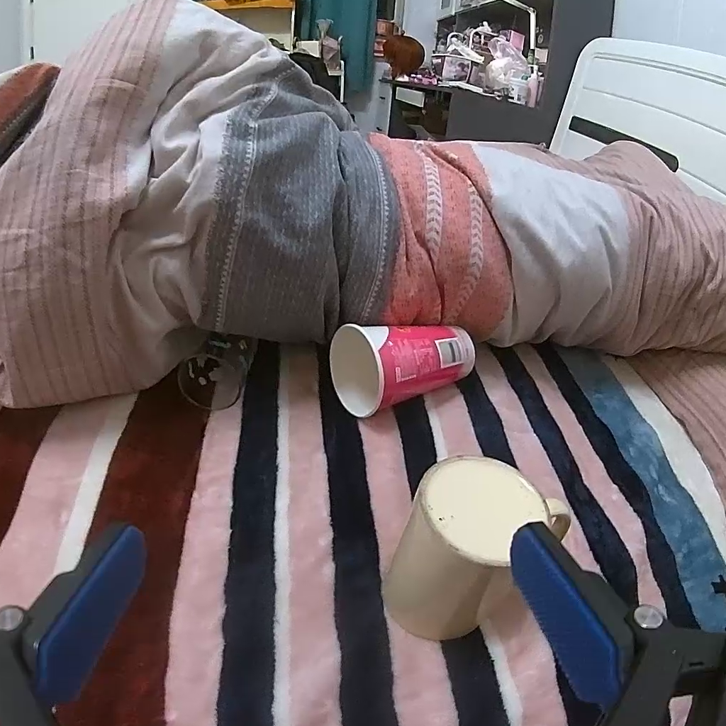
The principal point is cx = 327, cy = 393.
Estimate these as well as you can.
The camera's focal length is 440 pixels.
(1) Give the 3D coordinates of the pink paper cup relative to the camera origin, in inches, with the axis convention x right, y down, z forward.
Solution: 1.6, -0.9, 13.6
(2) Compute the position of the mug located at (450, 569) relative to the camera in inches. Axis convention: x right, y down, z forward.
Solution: 2.5, 3.5, 8.2
